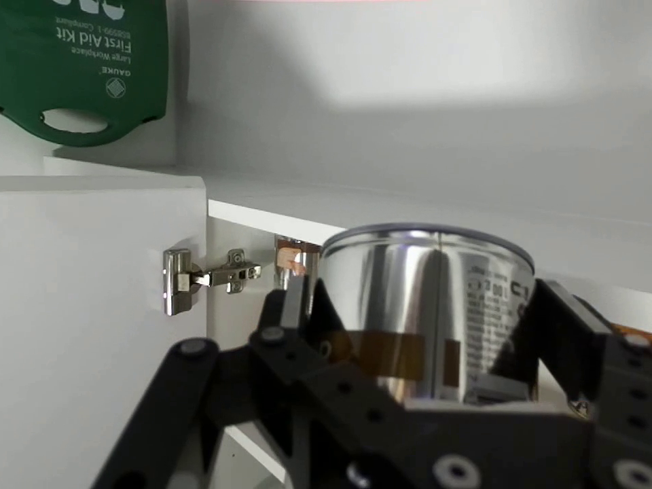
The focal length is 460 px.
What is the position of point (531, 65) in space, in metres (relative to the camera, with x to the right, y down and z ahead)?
(0.216, -0.189, 0.497)

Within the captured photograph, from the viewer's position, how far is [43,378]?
413mm

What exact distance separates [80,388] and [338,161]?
1.515 feet

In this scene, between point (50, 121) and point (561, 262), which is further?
point (50, 121)

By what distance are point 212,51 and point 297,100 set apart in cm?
29.2

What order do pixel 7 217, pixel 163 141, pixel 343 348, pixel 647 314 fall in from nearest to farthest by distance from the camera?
pixel 343 348 < pixel 647 314 < pixel 7 217 < pixel 163 141

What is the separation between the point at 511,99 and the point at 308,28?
36.5 centimetres

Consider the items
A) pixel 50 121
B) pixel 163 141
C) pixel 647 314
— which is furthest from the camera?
pixel 163 141

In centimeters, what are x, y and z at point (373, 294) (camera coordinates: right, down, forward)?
(1.4, 1.5, 14.0)

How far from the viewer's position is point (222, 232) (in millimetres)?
507

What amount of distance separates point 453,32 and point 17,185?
489 millimetres

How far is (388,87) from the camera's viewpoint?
0.63 metres

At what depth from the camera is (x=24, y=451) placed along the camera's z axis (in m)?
0.41

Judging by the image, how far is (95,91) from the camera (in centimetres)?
86.5

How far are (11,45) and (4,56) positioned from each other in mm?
22

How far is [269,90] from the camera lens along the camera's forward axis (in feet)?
2.68

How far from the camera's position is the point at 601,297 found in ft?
0.74

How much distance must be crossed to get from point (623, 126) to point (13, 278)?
22.18 inches

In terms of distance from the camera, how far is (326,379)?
94 mm

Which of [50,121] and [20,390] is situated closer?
[20,390]

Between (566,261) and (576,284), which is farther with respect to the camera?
(566,261)

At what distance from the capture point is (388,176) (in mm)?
650

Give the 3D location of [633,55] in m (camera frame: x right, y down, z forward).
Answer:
(0.280, -0.173, 0.433)
